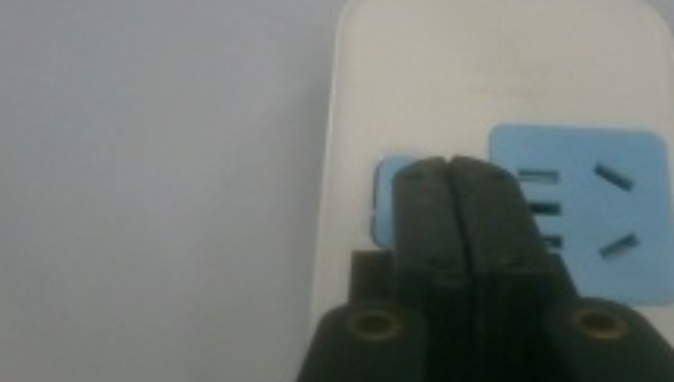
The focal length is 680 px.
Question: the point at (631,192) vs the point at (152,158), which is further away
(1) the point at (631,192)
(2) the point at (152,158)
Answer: 2

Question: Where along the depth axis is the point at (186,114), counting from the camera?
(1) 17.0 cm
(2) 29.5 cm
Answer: 1

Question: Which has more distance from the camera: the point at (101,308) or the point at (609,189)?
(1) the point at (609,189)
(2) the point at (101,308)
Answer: 2

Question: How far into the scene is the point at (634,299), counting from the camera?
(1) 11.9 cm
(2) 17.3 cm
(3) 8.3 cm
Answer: 1

